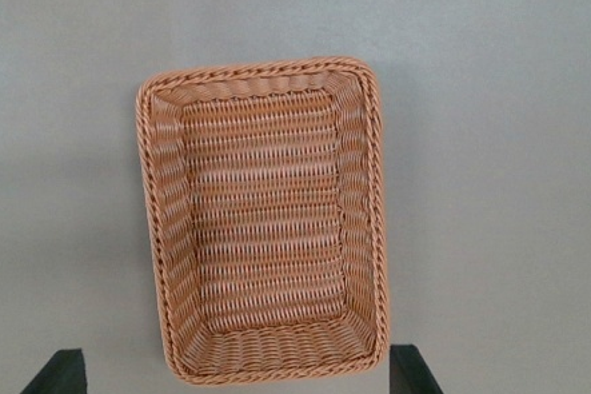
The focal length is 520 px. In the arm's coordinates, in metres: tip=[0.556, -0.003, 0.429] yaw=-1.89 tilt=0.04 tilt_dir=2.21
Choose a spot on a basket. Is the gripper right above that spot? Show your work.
Basket: pixel (266, 231)
Spot straight below the gripper: (267, 165)
Error right in the picture ≈ -0.003 m
Error up in the picture ≈ -0.077 m
Picture right, in the arm's axes = (cos(yaw), sin(yaw)) = (cos(-1.89), sin(-1.89)) = (-0.314, -0.949)
Picture up, in the arm's axes = (-sin(yaw), cos(yaw)) = (0.949, -0.314)
Move = error right * picture right + error up * picture up = -0.003 * (-0.314, -0.949) + (-0.077) * (0.949, -0.314) = (-0.072, 0.027) m
Goal = tip + move = (0.556, -0.003) + (-0.072, 0.027) = (0.484, 0.024) m
Distance to move = sqrt((-0.072)^2 + 0.027^2) = 0.077 m
Lined up (within 0.02 m)? 0.077 >= 0.02, so no
